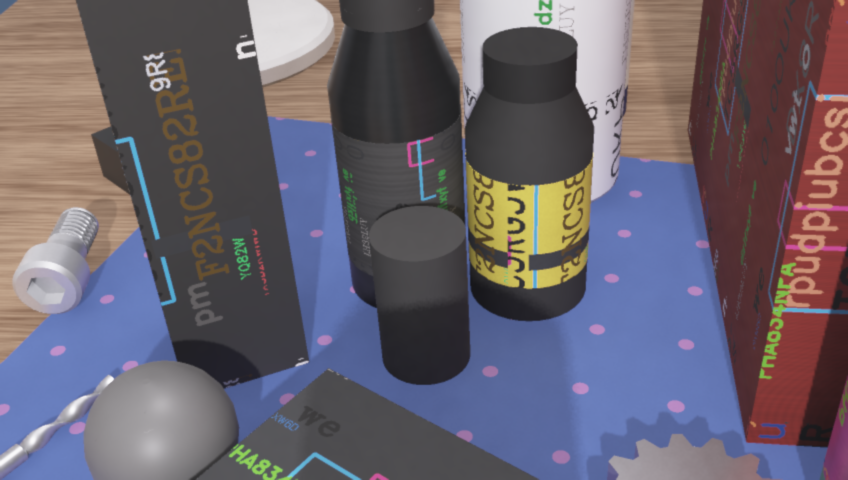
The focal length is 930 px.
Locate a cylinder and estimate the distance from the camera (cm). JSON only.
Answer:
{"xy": [421, 293], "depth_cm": 28.7}

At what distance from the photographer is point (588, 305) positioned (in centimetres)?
33.8

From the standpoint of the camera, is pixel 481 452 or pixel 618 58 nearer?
pixel 481 452

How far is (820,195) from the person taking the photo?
229 millimetres

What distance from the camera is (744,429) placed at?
283mm

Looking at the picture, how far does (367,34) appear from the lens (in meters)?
0.289

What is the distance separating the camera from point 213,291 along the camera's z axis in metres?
0.290

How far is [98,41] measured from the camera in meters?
0.237

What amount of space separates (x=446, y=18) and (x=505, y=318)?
0.287 meters

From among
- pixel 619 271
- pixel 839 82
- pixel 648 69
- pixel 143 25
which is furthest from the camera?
pixel 648 69

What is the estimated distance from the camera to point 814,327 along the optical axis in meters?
0.252

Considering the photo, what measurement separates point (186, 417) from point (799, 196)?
0.551ft

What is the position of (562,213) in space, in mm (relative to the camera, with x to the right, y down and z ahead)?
(46, -9, 308)

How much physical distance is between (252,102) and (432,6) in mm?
68

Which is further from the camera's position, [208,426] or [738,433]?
[738,433]

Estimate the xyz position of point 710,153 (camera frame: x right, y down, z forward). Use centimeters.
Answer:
(11.2, -3.4, 36.6)

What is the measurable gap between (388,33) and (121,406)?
0.134 m

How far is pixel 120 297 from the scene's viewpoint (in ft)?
1.173
